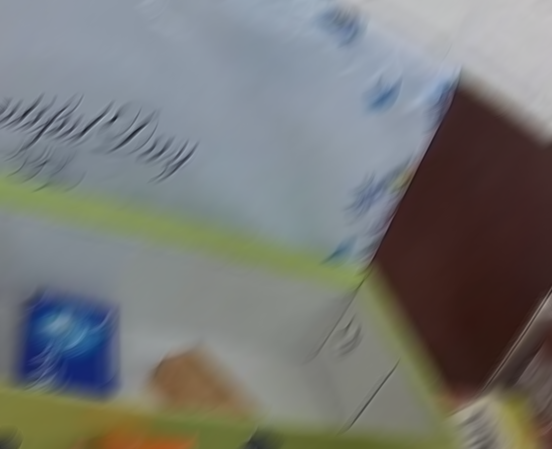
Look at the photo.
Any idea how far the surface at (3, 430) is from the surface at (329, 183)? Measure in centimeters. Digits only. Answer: 26
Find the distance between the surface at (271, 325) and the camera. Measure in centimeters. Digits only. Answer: 42
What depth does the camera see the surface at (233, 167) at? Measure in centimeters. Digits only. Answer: 37
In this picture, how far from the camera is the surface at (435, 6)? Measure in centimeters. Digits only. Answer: 38
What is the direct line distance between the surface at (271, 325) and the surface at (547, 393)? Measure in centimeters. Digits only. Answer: 33
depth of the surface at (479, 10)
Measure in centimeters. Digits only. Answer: 39
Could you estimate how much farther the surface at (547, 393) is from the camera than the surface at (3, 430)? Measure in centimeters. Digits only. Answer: 34
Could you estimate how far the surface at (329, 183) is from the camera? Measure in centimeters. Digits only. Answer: 40
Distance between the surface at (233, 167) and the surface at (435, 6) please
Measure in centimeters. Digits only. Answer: 19
